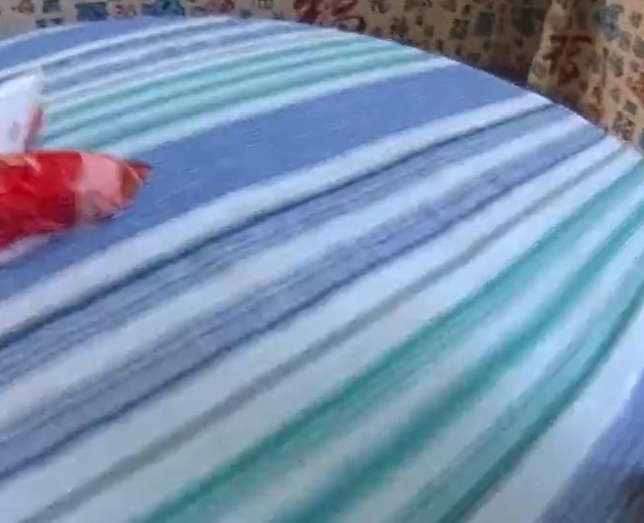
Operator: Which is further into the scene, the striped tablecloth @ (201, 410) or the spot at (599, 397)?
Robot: The spot at (599, 397), by depth.
